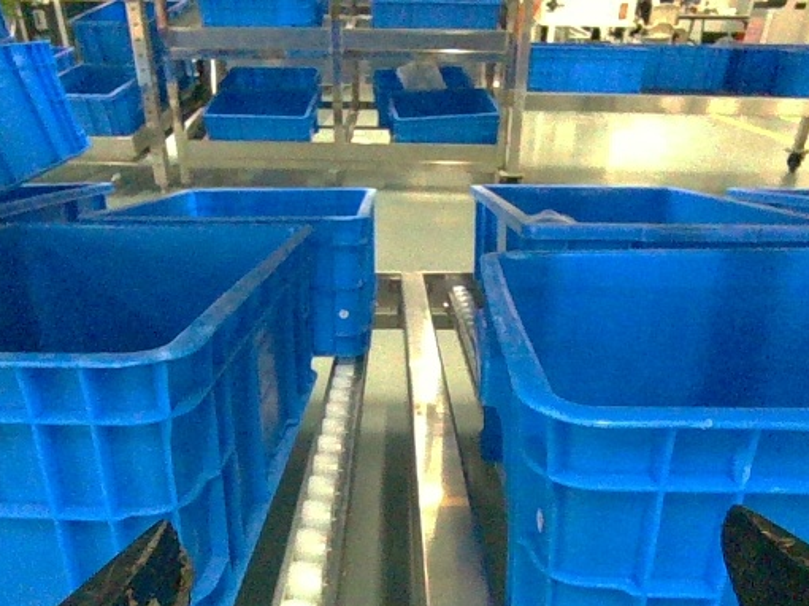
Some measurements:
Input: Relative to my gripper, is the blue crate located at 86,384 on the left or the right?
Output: left
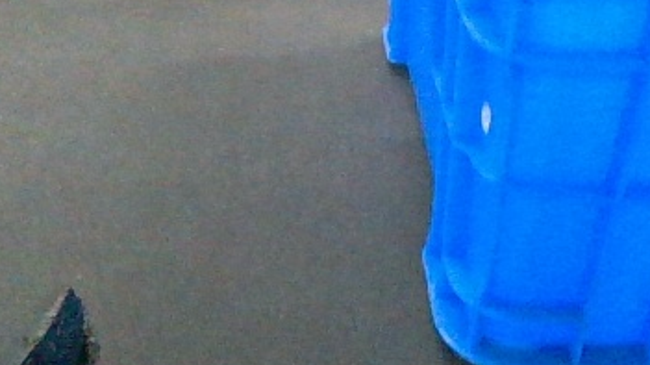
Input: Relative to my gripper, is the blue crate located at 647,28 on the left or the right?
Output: right
